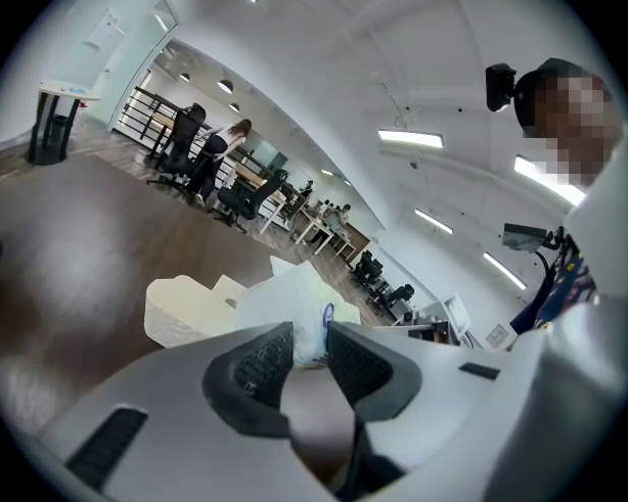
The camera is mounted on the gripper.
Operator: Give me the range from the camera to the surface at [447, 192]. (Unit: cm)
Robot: Maybe 295.2 cm.
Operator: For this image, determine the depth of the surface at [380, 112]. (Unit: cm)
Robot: 235.0 cm, roughly.
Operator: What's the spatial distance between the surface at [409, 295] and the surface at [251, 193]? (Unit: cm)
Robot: Estimated: 423.0 cm.
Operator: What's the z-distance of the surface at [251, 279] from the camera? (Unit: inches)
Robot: Its depth is about 18.4 in.
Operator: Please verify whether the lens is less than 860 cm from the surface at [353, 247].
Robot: Yep.
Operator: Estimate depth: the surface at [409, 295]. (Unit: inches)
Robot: It's about 143.0 in away.
